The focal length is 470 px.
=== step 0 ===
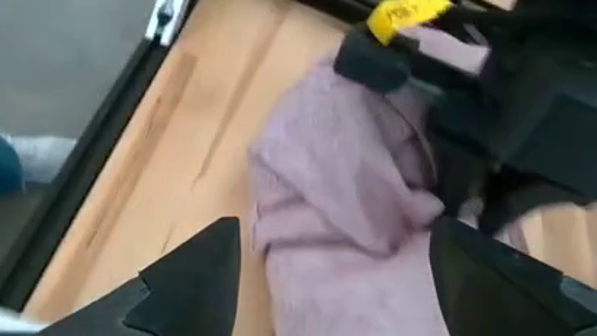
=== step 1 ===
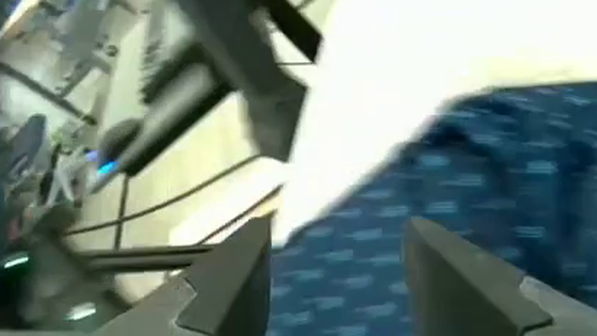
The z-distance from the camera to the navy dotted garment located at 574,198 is 15 cm.
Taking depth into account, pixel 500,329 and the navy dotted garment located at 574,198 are 10 cm apart.
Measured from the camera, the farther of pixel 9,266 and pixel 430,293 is pixel 9,266.
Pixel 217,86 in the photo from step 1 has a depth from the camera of 79 cm.
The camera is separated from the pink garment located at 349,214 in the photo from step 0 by 24 cm.
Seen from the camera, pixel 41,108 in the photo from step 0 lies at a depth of 120 cm.
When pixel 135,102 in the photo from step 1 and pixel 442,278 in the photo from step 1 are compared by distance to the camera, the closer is pixel 442,278 in the photo from step 1.
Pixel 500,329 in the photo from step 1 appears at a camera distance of 7 cm.
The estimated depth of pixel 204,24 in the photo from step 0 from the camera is 38 cm.
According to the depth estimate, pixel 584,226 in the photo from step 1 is 14 cm from the camera.
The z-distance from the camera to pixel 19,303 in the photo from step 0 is 23 cm.
